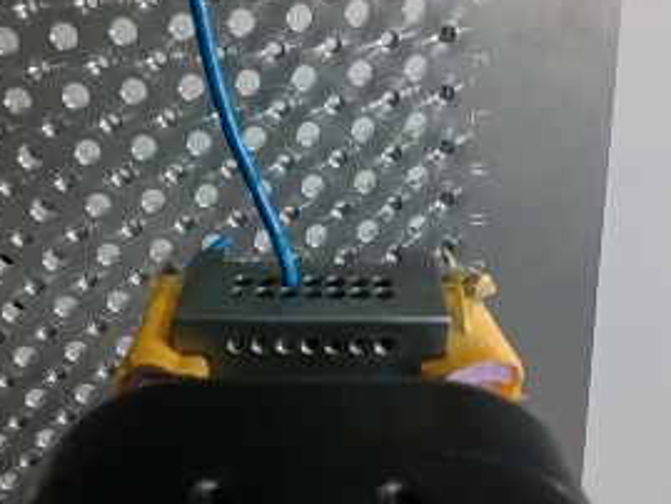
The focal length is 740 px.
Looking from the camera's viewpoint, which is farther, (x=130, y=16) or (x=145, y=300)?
(x=145, y=300)

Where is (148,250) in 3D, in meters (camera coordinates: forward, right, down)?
(0.286, -0.072, 0.000)

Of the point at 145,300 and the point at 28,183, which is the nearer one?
the point at 28,183

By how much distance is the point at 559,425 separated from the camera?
13.29 inches

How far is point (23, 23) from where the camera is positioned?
251mm

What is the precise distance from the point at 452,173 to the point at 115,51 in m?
0.130

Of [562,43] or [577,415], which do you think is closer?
[562,43]

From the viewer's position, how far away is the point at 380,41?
0.265 metres

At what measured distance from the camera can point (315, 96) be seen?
0.885 ft

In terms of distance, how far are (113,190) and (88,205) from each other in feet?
0.037

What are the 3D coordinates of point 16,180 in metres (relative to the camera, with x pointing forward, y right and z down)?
(0.271, -0.117, -0.026)

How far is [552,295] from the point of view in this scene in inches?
12.25

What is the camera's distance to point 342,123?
0.902ft

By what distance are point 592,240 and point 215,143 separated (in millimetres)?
154

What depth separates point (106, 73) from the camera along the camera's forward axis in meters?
0.260

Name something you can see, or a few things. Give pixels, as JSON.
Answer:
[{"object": "blue cable", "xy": [230, 108]}, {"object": "black connector", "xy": [308, 305]}]

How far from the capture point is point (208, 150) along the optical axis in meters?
0.273

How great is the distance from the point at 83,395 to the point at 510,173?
0.195 m
